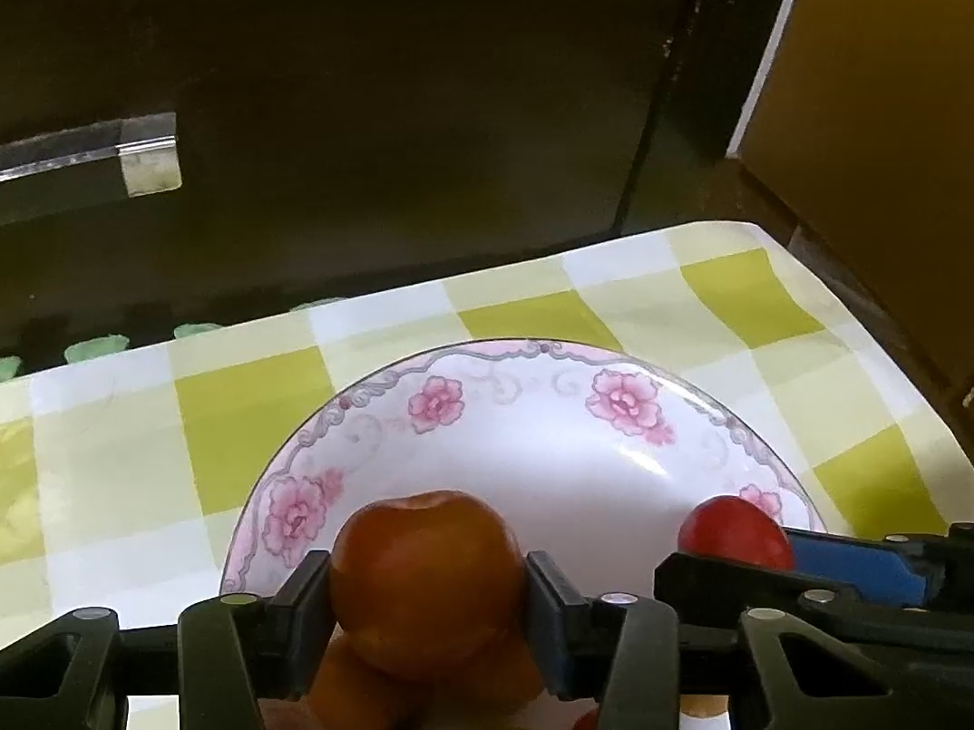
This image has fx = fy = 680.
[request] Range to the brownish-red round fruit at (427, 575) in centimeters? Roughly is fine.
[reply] The depth is 12 centimetres.
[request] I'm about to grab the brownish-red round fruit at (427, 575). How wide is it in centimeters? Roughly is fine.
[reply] I'd say 4 centimetres.
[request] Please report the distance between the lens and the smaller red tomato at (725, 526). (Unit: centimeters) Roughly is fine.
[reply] Its depth is about 16 centimetres.
